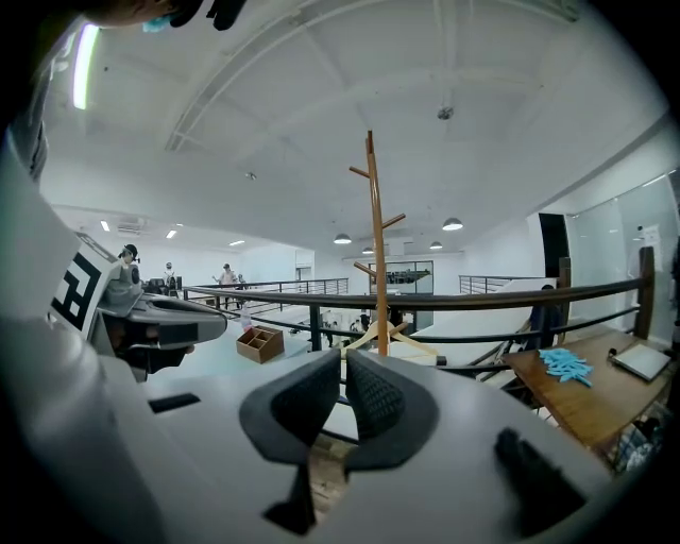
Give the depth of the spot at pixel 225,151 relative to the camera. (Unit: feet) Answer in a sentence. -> Its depth is about 7.2ft.
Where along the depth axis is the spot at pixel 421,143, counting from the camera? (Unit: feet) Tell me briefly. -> Looks like 7.8ft.
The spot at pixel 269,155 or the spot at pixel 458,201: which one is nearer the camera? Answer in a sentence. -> The spot at pixel 269,155 is nearer the lens.
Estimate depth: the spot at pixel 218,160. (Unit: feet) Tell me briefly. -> Approximately 7.4ft.
